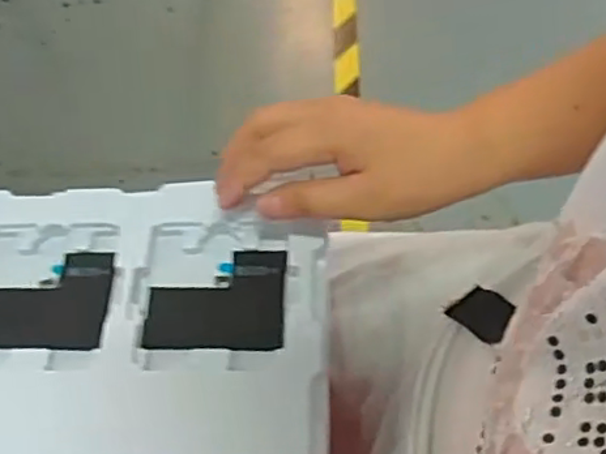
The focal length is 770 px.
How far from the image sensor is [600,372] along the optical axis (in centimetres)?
22.9

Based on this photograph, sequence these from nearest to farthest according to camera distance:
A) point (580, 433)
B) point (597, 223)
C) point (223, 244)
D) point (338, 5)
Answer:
point (580, 433) → point (597, 223) → point (223, 244) → point (338, 5)

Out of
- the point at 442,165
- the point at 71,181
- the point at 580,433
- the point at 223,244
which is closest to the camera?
the point at 580,433

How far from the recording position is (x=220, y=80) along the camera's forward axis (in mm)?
1519

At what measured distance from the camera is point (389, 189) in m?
0.39

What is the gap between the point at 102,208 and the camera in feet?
1.52

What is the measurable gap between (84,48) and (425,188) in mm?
1239

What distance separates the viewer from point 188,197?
47.0 centimetres

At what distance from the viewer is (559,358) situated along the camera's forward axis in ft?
0.79

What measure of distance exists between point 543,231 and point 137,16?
3.856ft

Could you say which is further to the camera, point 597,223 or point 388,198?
point 388,198

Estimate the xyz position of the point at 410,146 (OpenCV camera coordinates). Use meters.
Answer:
(0.054, -0.040, 0.384)

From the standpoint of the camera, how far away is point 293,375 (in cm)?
39.4

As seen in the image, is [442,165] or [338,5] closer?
[442,165]

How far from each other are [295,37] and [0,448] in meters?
1.29

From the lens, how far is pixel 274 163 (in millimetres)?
398

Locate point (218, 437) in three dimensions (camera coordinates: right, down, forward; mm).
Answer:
(-42, 104, 378)

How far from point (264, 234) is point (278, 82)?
3.740ft

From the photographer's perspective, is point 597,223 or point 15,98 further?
point 15,98

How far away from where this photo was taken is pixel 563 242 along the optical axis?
0.28 meters

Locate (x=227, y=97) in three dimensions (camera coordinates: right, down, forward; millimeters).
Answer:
(-149, -258, 1515)

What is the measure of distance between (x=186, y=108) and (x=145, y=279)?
1.09m

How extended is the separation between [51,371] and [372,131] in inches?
8.28
